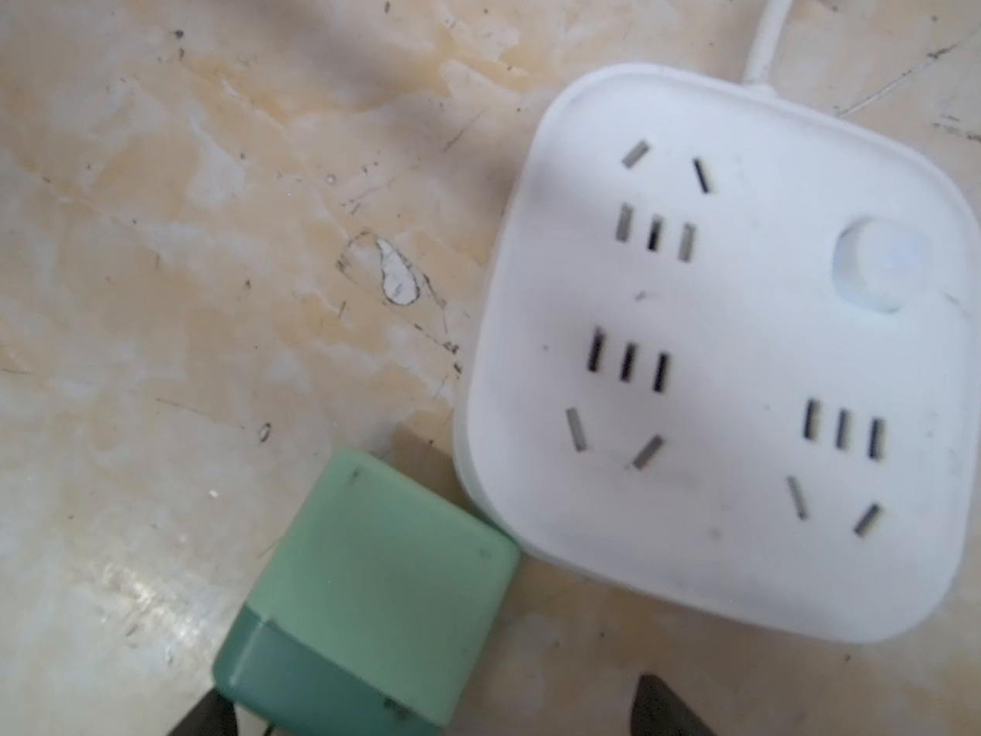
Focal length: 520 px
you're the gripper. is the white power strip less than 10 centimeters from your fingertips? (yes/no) Yes.
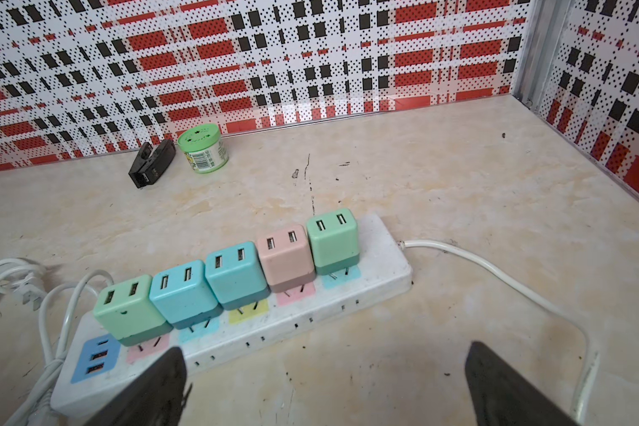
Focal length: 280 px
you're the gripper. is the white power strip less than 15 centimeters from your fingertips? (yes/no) No.
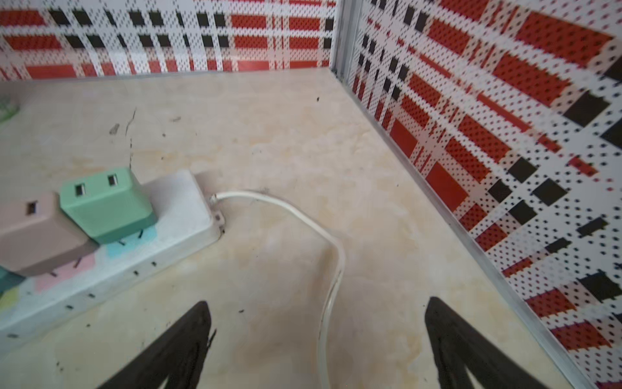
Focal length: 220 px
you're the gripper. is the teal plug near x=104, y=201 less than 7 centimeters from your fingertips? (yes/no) No.
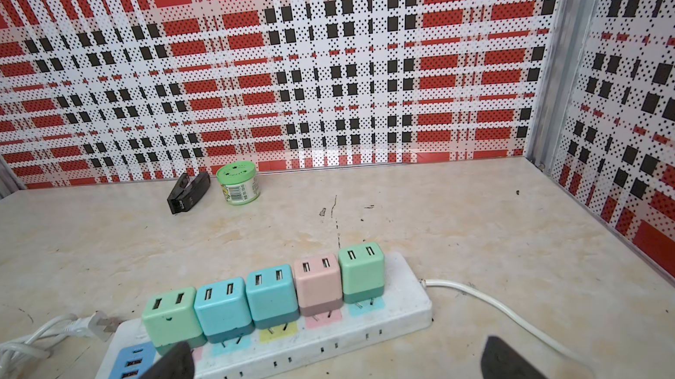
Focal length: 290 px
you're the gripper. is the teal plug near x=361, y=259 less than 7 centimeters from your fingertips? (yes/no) No.
